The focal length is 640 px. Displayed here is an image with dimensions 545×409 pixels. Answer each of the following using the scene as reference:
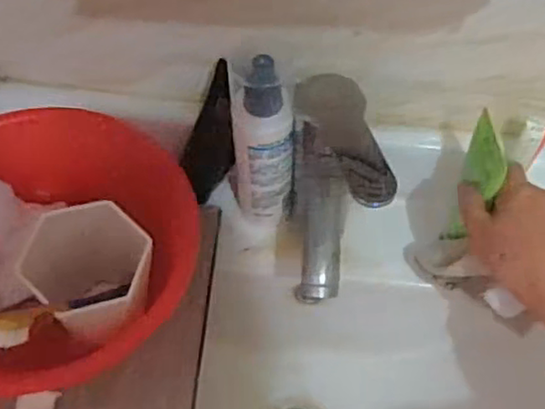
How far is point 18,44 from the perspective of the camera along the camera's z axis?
535 millimetres

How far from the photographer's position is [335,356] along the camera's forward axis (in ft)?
2.06

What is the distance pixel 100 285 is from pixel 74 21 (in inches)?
8.15

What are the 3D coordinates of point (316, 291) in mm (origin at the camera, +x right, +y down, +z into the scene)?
(34, 62, 465)

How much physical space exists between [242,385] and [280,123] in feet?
0.94

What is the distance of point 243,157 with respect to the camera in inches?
19.50

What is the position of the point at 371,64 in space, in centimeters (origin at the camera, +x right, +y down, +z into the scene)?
(8.0, -11.2, 50.0)

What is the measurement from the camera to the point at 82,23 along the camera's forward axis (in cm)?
51.4

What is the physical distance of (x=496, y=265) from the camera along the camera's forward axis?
0.44 m

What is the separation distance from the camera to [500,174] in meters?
0.45

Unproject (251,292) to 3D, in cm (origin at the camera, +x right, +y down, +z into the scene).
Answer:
(-1.7, 8.4, 62.9)

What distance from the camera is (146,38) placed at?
522 millimetres

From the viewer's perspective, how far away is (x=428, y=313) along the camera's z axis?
1.966ft

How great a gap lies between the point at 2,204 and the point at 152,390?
186 mm

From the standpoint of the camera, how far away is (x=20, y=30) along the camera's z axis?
52.2 centimetres
